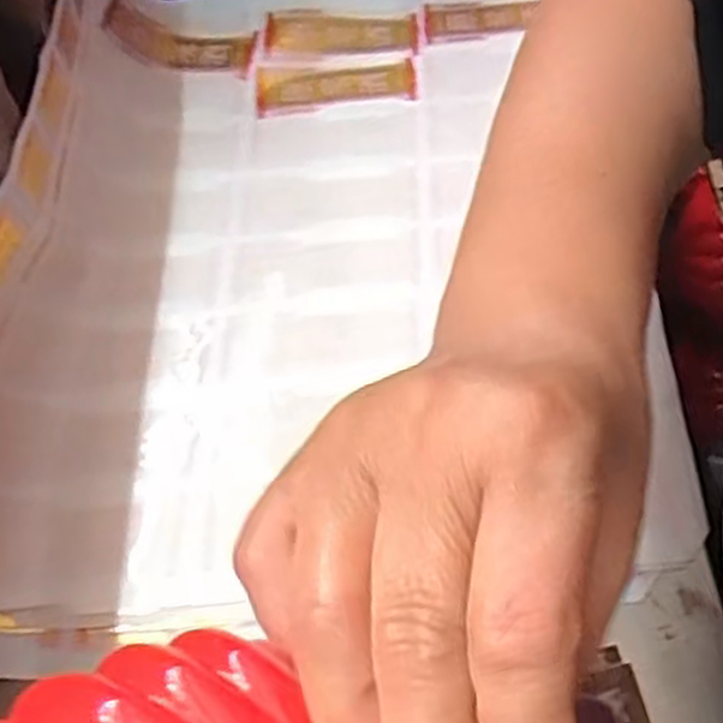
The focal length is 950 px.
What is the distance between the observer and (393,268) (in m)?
0.48

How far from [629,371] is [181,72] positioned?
430 millimetres

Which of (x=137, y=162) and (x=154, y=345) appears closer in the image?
(x=154, y=345)

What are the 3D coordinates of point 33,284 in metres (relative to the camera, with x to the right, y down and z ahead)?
(-0.152, -0.036, 0.474)

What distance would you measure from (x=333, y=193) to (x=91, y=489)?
0.664 feet

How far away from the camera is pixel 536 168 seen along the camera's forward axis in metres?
0.29

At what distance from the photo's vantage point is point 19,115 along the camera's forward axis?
458 mm

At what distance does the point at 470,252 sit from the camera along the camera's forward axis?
0.29m

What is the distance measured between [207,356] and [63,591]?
0.12m

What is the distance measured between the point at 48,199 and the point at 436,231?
0.614 feet

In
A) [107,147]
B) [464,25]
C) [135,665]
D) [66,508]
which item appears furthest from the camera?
[464,25]

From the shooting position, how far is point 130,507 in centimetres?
42.4

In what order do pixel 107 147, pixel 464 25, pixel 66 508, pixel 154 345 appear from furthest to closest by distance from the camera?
pixel 464 25
pixel 107 147
pixel 154 345
pixel 66 508

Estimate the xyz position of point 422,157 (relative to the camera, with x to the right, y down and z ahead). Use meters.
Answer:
(0.035, -0.114, 0.532)

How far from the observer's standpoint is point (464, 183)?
504 millimetres

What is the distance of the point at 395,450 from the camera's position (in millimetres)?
195

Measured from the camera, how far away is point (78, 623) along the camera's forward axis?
0.40 meters

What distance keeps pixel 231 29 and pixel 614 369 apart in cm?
45.6

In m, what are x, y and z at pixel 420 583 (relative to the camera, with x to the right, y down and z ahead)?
(0.012, 0.043, 0.182)

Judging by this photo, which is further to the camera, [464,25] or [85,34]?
[464,25]

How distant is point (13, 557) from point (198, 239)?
0.19m

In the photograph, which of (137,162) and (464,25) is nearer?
(137,162)

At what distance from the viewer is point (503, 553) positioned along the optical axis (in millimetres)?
178
